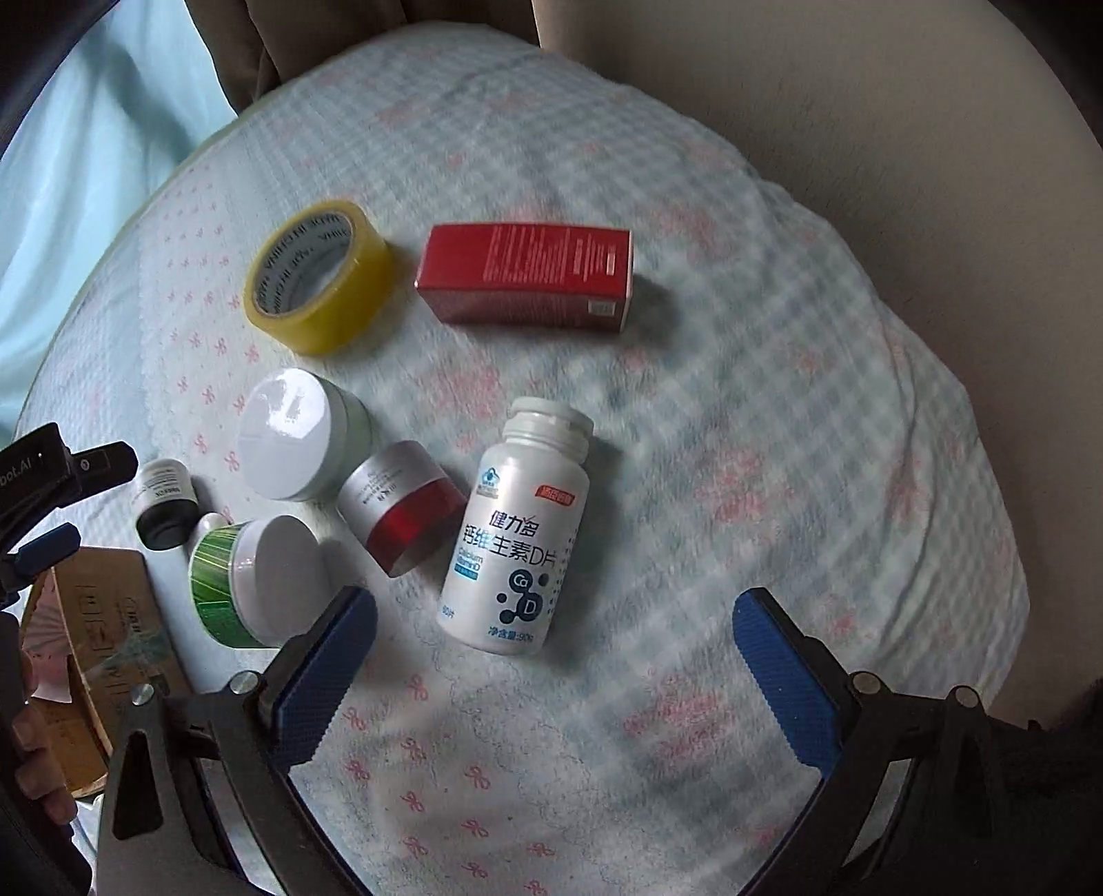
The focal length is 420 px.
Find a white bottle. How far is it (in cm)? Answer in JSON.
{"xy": [522, 517], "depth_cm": 17.2}
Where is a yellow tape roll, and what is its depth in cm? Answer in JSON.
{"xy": [319, 278], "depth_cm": 23.9}
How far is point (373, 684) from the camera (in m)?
0.215
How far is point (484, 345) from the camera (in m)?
0.235
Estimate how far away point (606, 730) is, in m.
0.193
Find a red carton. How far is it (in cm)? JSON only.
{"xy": [542, 275], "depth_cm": 19.3}
